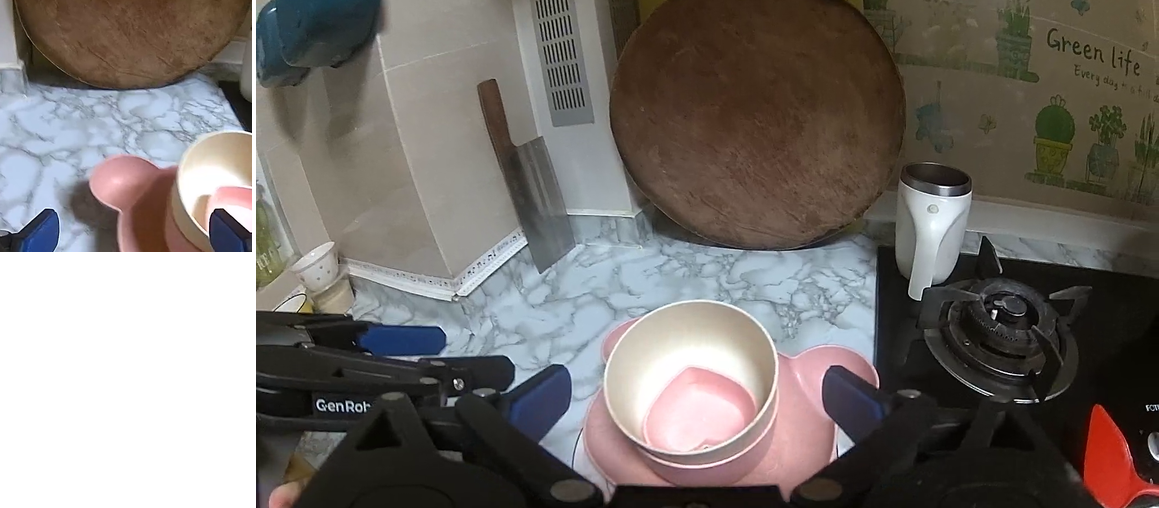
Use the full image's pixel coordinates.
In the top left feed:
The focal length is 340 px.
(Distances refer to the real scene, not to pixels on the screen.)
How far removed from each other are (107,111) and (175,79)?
0.147 m

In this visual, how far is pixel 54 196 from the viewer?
39.5cm

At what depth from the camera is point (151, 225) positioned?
32.0 cm

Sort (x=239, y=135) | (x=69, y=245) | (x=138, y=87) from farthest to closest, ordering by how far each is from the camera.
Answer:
(x=138, y=87), (x=69, y=245), (x=239, y=135)

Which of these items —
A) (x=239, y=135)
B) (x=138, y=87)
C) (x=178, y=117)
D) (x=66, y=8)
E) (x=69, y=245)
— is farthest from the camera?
(x=138, y=87)

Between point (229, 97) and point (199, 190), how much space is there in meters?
0.361

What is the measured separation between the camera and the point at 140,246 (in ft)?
0.982

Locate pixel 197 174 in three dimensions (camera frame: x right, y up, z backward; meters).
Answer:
(0.060, -0.041, -0.287)

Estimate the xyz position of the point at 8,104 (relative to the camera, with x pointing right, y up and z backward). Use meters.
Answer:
(-0.194, 0.037, -0.548)

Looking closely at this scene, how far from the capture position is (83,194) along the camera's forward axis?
0.402 m

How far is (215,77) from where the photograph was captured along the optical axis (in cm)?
67.7

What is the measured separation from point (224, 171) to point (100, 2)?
0.322 metres

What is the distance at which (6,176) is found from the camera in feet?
1.359

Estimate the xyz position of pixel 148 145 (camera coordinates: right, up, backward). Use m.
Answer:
(0.031, -0.027, -0.487)

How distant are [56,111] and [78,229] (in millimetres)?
232

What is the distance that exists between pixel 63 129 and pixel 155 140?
13.5 centimetres

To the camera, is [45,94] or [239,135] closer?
[239,135]

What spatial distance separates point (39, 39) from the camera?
0.507 meters

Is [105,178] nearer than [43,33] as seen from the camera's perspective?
Yes

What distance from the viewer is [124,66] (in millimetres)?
573

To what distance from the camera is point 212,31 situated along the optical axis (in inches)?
22.14

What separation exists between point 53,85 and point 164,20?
0.226m
